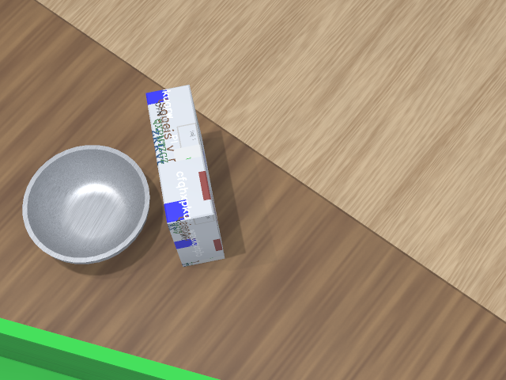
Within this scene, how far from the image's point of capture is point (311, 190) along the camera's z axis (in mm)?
626

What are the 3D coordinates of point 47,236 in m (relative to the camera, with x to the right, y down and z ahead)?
(-0.131, 0.029, 0.610)

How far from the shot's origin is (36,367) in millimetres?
584

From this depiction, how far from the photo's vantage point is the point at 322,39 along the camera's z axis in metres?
1.424

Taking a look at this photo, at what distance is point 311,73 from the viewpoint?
1401mm

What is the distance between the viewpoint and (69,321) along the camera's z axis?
1.963 feet

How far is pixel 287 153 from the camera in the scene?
4.425 feet

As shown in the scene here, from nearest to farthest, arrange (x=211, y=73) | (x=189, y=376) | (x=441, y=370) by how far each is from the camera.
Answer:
(x=189, y=376) < (x=441, y=370) < (x=211, y=73)

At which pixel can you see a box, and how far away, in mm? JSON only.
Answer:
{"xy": [184, 176], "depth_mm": 556}

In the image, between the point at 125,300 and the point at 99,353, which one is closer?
the point at 99,353

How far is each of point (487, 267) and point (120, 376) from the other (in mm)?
822

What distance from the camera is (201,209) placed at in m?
0.546

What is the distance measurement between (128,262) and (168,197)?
8.1 cm

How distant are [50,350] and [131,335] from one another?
0.255ft

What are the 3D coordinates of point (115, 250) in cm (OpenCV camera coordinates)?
(-8.4, 3.7, 58.7)

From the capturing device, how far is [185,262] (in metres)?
0.602

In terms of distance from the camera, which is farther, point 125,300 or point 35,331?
point 125,300

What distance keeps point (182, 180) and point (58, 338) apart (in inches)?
4.45
